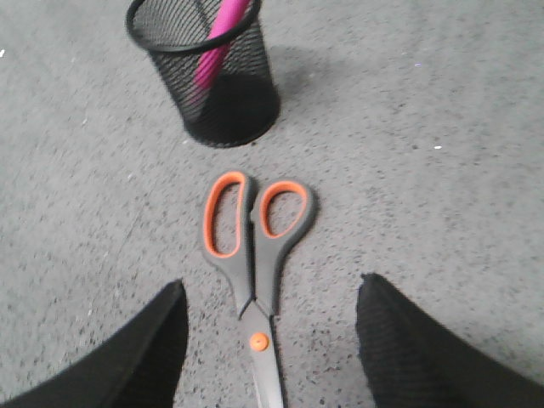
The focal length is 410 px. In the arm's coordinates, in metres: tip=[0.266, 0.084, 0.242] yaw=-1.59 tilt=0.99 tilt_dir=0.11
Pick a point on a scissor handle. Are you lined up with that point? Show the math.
Scissor handle: pixel (273, 246)
Going straight down, the gripper lands at: (326, 393)
Gap right in the picture ≈ -0.024 m
Gap up in the picture ≈ 0.082 m
Picture right, in the arm's axes = (cos(yaw), sin(yaw)) = (cos(-1.59), sin(-1.59)) = (-0.019, -1.000)
Picture up, in the arm's axes = (-sin(yaw), cos(yaw)) = (1.000, -0.019)
Move = gap right * picture right + gap up * picture up = -0.024 * (-0.019, -1.000) + 0.082 * (1.000, -0.019) = (0.082, 0.022) m
New position = tip + move = (0.266, 0.084) + (0.082, 0.022) = (0.348, 0.106) m
Length of the move = sqrt(0.082^2 + 0.022^2) = 0.085 m
Lined up (within 0.02 m)? 0.085 >= 0.02, so no
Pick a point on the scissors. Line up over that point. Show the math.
Scissors: pixel (252, 268)
Going straight down, the gripper lands at: (326, 393)
Gap right in the picture ≈ -0.038 m
Gap up in the picture ≈ 0.070 m
Picture right, in the arm's axes = (cos(yaw), sin(yaw)) = (cos(-1.59), sin(-1.59)) = (-0.019, -1.000)
Picture up, in the arm's axes = (-sin(yaw), cos(yaw)) = (1.000, -0.019)
Move = gap right * picture right + gap up * picture up = -0.038 * (-0.019, -1.000) + 0.070 * (1.000, -0.019) = (0.071, 0.037) m
New position = tip + move = (0.266, 0.084) + (0.071, 0.037) = (0.337, 0.121) m
Length of the move = sqrt(0.071^2 + 0.037^2) = 0.080 m
Lined up before moving (within 0.02 m)? 0.080 >= 0.02, so no
